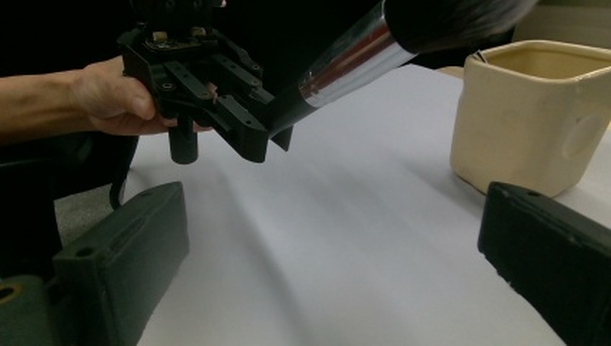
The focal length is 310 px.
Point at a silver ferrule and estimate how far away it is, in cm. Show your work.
Position in the image: (365, 54)
Endpoints: (337, 40), (363, 83)
Span in pixels = sqrt((363 - 337)^2 + (83 - 40)^2) = 50 px
Real span: about 1.8 cm
Distance from the camera = focal length * real span / span in pixels = 310 * 1.8 / 50 = 11.2 cm
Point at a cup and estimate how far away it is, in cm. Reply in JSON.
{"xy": [533, 111], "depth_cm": 20.3}
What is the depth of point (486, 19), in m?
0.079
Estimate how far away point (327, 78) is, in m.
0.122
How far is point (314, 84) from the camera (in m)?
0.128
